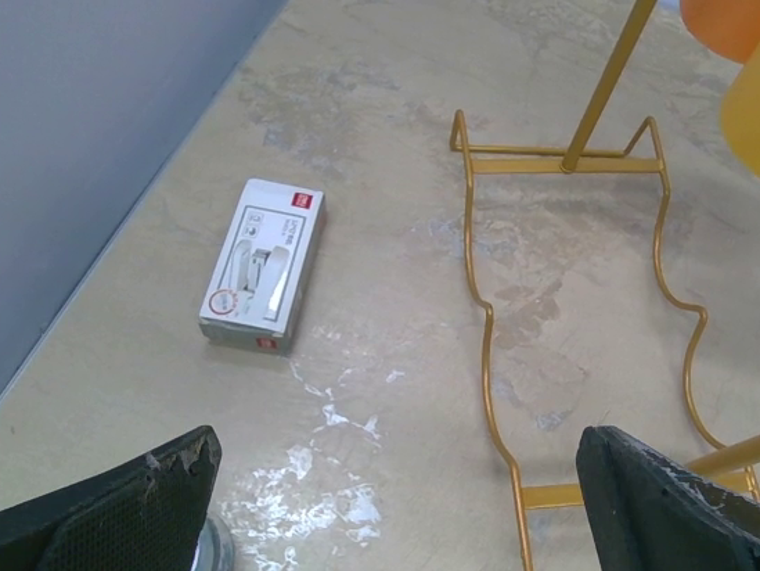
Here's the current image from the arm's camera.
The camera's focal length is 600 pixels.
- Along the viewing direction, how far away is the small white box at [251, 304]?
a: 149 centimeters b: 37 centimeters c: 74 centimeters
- b
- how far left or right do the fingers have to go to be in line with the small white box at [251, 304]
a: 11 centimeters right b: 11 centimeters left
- b
